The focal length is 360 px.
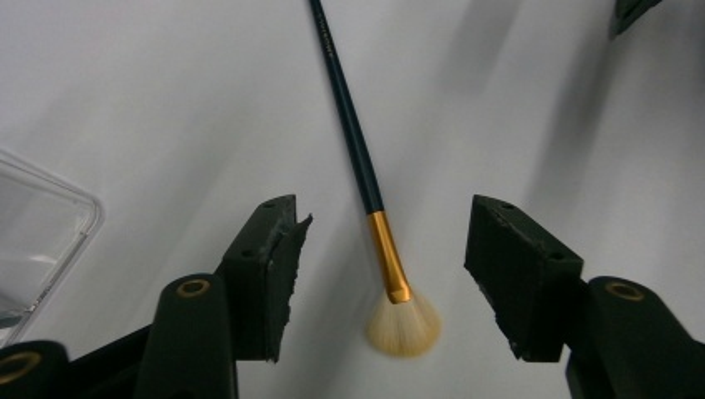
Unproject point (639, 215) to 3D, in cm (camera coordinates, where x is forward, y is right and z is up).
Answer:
(16.5, 13.2, -0.7)

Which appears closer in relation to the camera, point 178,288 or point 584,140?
point 178,288

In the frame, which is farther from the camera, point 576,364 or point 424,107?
point 424,107

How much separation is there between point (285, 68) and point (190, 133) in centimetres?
5.0

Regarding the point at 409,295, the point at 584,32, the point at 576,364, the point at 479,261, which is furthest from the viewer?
the point at 584,32

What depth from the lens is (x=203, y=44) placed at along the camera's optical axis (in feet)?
0.530

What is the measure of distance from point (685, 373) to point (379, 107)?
0.136 metres

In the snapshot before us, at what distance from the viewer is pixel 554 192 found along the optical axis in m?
0.163

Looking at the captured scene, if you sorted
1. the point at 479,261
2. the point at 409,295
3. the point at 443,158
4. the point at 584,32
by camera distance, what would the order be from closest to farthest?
the point at 479,261, the point at 409,295, the point at 443,158, the point at 584,32

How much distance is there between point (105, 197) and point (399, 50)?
14.2 cm

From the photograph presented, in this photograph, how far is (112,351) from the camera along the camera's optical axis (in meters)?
0.061

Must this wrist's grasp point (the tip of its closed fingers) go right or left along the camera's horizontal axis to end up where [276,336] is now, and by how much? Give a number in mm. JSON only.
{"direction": "left", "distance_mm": 26}

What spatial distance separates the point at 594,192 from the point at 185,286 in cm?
17.5

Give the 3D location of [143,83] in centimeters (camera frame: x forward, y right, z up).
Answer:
(15.4, -8.9, 5.0)

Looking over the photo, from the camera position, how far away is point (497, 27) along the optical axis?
181 millimetres

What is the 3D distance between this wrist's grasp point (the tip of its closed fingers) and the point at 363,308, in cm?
4.5

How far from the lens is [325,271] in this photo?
0.143 m

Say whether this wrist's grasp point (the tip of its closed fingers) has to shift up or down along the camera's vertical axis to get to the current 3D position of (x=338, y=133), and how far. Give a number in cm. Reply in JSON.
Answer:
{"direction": "up", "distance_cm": 3.6}

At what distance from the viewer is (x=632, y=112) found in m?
0.178

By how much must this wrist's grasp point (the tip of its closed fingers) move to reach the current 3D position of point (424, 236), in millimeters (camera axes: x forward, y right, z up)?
(37, 21, -8)

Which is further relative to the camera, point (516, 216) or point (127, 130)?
point (127, 130)

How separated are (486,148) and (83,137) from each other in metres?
0.171

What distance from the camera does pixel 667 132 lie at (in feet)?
0.584

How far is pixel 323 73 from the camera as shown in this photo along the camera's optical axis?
164mm

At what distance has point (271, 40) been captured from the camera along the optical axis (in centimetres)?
16.6

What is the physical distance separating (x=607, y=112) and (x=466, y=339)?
132 millimetres

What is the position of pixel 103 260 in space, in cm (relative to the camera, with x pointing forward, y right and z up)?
(13.4, -9.3, -2.3)
